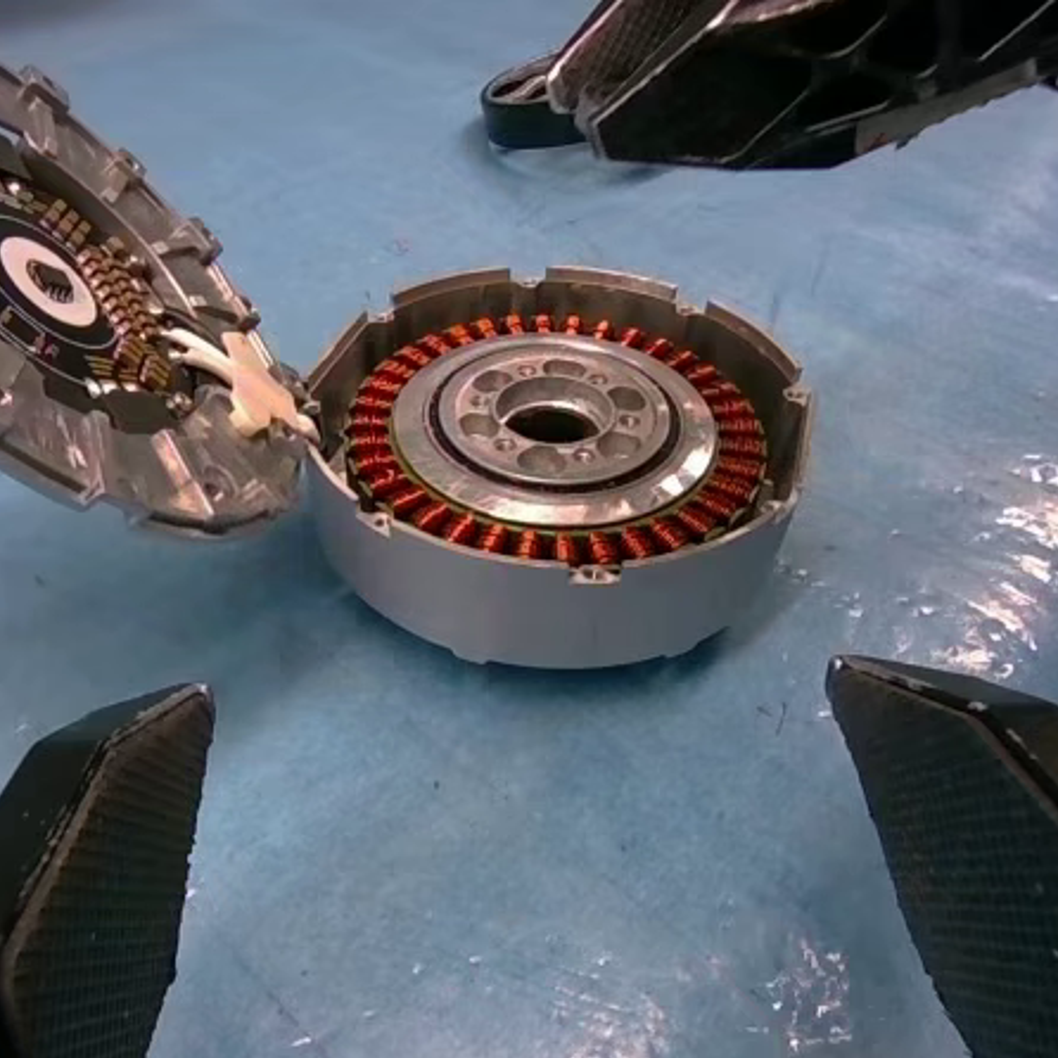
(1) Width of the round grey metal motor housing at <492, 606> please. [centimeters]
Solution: 8.4 cm
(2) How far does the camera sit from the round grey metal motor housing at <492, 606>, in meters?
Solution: 0.145 m
